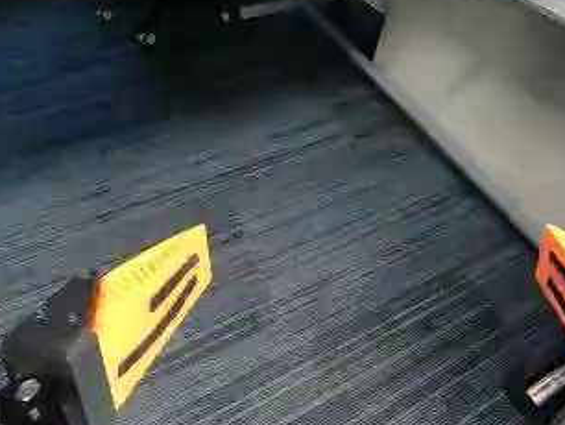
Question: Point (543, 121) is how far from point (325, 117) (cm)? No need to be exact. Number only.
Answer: 77

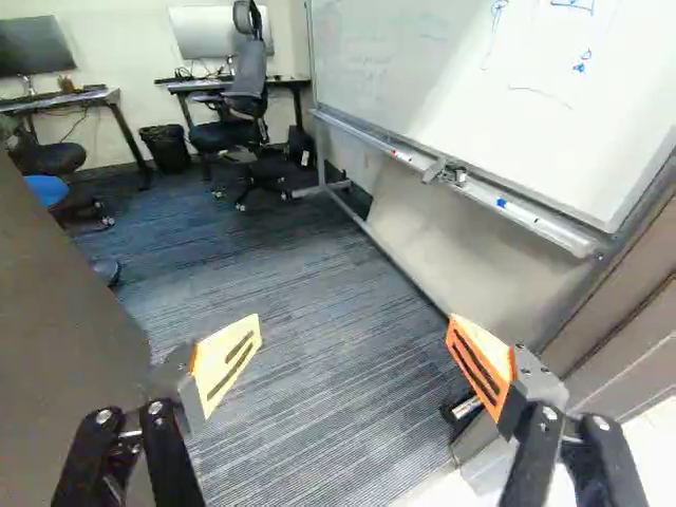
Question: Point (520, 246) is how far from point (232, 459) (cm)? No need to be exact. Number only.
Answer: 120

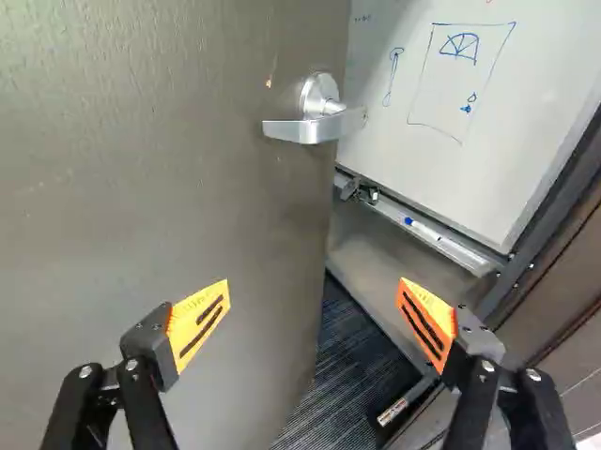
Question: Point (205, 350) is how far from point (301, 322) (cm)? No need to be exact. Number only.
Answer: 31

